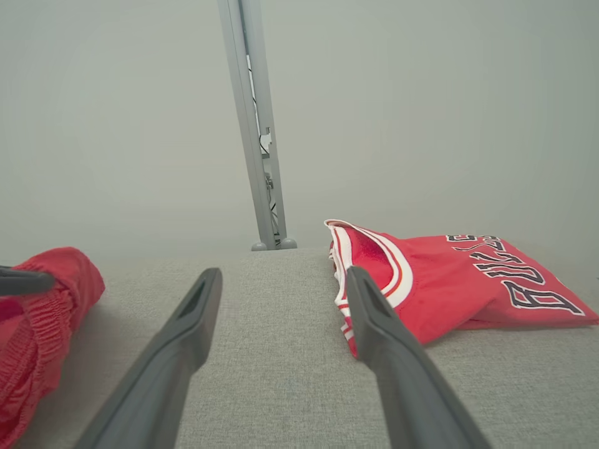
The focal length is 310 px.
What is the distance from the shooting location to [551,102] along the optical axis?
0.608 m

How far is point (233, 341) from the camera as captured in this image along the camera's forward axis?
10.73 inches

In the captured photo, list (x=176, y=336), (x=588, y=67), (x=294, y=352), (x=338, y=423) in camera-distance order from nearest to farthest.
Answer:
(x=176, y=336) → (x=338, y=423) → (x=294, y=352) → (x=588, y=67)

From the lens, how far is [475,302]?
0.256m

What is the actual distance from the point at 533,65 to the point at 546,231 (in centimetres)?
36.8

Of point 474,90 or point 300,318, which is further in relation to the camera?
point 474,90

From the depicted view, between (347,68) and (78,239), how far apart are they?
74.5cm

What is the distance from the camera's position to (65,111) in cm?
61.1

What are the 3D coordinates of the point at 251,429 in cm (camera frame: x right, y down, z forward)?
(-3.2, 13.7, 20.1)

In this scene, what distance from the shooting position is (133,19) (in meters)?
0.550

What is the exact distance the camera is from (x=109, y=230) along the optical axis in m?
0.726

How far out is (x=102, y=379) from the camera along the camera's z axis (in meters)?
0.242

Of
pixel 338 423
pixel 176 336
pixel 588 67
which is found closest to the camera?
pixel 176 336

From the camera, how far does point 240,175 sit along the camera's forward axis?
681 mm

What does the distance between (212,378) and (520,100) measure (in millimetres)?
717

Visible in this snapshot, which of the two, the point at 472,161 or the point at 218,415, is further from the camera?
the point at 472,161

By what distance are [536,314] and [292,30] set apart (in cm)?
57.9

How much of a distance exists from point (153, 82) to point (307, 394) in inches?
24.82

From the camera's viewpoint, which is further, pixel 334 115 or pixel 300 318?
pixel 334 115

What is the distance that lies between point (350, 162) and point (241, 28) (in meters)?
0.342

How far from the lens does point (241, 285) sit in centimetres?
36.2

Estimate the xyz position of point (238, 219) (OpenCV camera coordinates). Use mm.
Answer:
(-145, -11, 723)

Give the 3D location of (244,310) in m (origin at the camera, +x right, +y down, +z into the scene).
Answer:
(-0.056, 0.089, 0.314)
